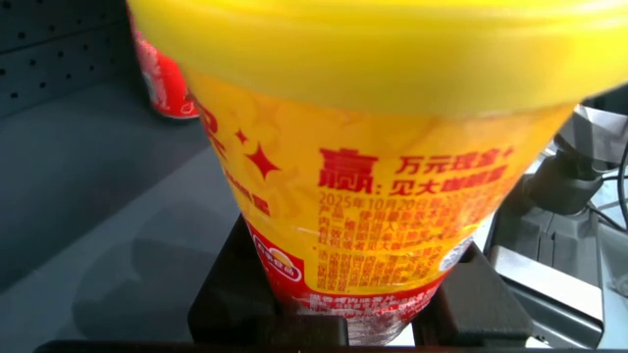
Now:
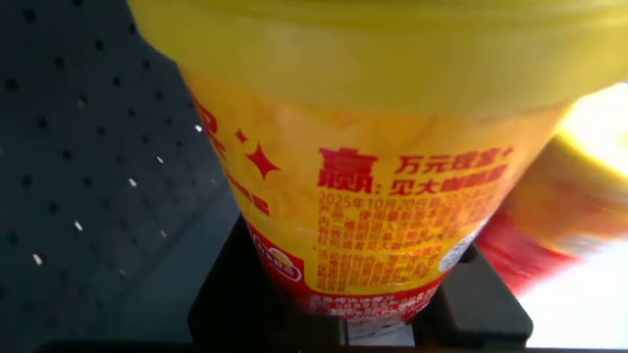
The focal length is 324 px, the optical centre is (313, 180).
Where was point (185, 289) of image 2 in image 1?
[75, 120]
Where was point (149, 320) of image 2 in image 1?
[32, 132]
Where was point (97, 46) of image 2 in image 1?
out of view
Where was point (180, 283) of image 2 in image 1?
[71, 115]
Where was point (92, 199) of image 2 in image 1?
out of view
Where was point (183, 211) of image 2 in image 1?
[89, 57]
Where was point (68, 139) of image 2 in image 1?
out of view
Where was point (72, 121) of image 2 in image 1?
out of view
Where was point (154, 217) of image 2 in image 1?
[56, 44]
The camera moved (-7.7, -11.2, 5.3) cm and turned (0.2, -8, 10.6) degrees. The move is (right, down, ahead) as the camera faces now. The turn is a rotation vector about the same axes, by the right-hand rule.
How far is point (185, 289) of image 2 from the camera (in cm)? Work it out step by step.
Same point in image 1: (75, 120)
Lens distortion: small
Without the rotation = (75, 120) rotated by (-0.2, 8, -10.6) degrees = (132, 163)
Shift in y = 163 - 289 = -126 px
Pixels from centre = 163 - 180 = -17 px
Depth = (focal length × move down - pixels from centre × move ahead) / shift = (324 × (-11.2) - (-17) × 5.3) / (-126) = (-3628.8 - (-90.1)) / (-126) = -3538.7 / (-126) = 28.1 cm
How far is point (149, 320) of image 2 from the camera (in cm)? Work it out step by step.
Same point in image 1: (32, 132)
Lens distortion: small
Without the rotation = (32, 132) rotated by (-0.2, 8, -10.6) degrees = (100, 181)
Shift in y = 181 - 320 = -139 px
Pixels from centre = 181 - 180 = 1 px
Depth = (focal length × move down - pixels from centre × move ahead) / shift = (324 × (-11.2) - 1 × 5.3) / (-139) = (-3628.8 - 5.3) / (-139) = -3634.1 / (-139) = 26.1 cm
